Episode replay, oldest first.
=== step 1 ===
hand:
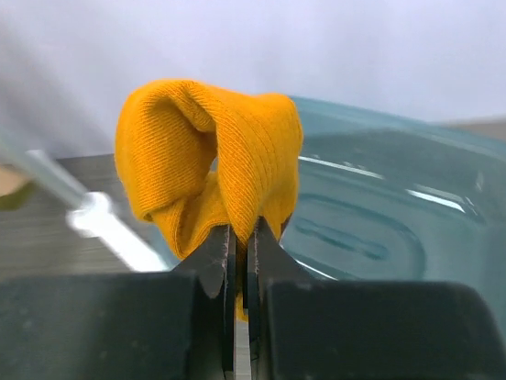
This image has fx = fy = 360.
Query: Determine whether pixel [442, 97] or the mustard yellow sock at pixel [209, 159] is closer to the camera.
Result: mustard yellow sock at pixel [209, 159]
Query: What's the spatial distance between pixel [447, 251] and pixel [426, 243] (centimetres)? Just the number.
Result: 2.1
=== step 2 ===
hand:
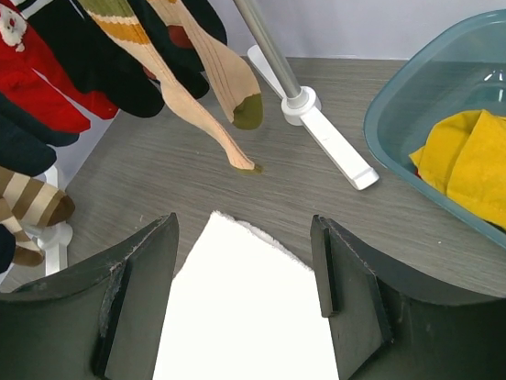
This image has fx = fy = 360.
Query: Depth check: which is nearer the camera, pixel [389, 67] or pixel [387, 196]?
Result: pixel [387, 196]
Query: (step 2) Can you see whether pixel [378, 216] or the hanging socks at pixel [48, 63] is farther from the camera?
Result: hanging socks at pixel [48, 63]
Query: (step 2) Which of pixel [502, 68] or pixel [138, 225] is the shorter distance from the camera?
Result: pixel [502, 68]
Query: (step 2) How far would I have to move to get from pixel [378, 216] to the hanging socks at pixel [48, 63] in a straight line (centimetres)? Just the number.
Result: 49.4
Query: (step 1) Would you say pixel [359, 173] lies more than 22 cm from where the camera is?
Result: Yep
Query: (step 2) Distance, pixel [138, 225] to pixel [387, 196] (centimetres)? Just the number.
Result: 38.8
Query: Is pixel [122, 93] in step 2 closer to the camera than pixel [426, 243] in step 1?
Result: Nope
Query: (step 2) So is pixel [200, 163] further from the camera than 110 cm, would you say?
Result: Nope
